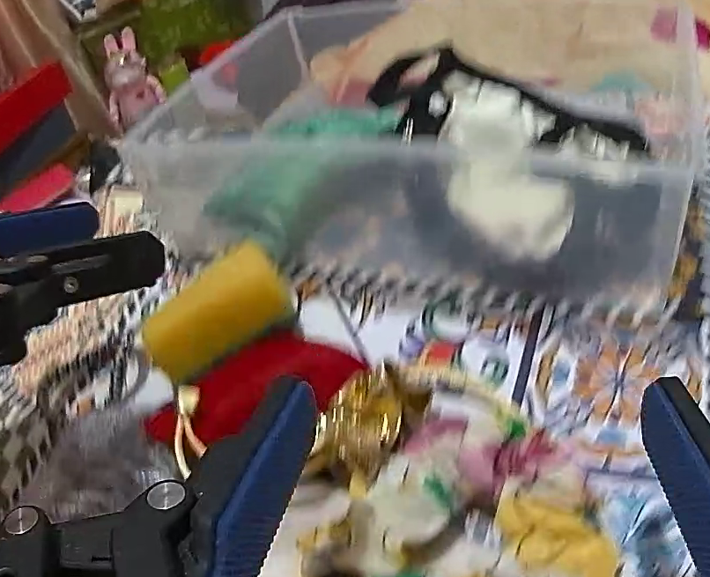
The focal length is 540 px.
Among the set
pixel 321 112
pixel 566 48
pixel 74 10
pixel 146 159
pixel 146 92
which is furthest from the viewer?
pixel 74 10

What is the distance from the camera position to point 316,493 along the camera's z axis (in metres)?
0.17

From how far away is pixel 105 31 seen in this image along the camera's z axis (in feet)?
4.91

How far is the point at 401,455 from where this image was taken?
15.9cm

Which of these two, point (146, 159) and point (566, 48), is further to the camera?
point (566, 48)

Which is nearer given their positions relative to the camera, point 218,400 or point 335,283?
point 218,400

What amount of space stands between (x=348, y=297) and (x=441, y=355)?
0.06 meters

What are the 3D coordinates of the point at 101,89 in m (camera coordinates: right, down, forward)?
(-0.926, -0.662, 1.686)

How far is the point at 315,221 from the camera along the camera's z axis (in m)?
0.23

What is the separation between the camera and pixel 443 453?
0.505 feet

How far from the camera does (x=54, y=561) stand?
2.69 inches

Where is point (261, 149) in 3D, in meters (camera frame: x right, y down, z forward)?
(-0.038, -0.053, 0.206)

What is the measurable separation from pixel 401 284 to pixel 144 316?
5.60 inches

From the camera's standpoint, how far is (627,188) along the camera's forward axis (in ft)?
0.48

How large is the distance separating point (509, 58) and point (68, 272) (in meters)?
0.26

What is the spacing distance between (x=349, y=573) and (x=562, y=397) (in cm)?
9.7

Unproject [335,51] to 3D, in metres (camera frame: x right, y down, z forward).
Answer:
(-0.018, -0.157, 0.342)

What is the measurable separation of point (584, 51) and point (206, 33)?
1633 millimetres

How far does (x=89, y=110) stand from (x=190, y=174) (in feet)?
5.80

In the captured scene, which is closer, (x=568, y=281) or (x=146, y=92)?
(x=568, y=281)

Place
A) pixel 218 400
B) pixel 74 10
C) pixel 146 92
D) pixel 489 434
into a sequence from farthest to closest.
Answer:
pixel 74 10, pixel 146 92, pixel 218 400, pixel 489 434

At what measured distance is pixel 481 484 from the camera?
0.471 ft

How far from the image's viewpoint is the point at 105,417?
0.20 m
